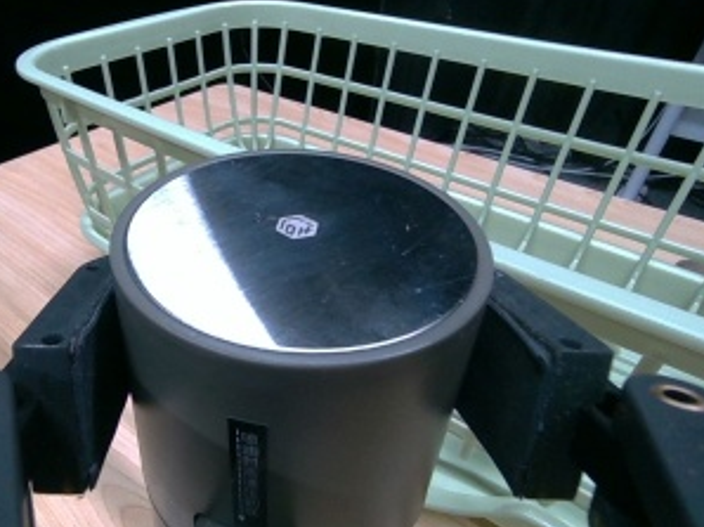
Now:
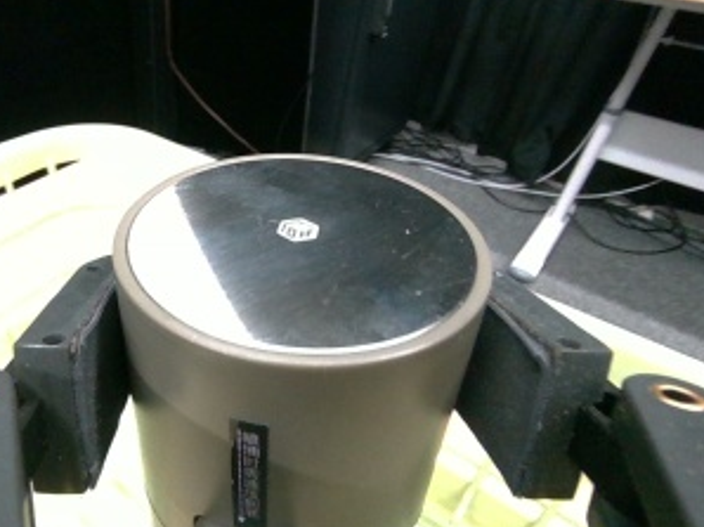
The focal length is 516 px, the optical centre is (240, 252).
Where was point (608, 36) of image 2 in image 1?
[681, 12]
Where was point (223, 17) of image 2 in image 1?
hidden
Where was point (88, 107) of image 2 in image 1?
hidden
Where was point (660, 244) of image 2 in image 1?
out of view
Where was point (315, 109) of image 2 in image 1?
hidden
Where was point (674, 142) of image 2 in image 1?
out of view
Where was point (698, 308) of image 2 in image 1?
out of view
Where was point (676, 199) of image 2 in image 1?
out of view
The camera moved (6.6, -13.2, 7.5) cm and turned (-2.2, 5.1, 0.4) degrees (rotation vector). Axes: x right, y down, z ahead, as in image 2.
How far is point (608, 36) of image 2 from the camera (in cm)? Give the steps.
Match in image 1: (681, 12)
Lens distortion: small
Corrected for the turn = (681, 12) rotated by (2.2, -5.1, -0.4) degrees = (612, 2)
Disparity in y = 2 − 36 = -34 px
Pixels from centre = 2 − 252 = -250 px
Depth = (focal length × move down − pixels from centre × move ahead) / disparity = (516 × (-13.2) − (-250) × 7.5) / (-34) = (-6811.2 − (-1875)) / (-34) = -4936.2 / (-34) = 145.2 cm
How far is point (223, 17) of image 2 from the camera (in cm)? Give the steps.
Match in image 1: hidden, so can't triangulate
Depth by eye ≈ 143.9 cm
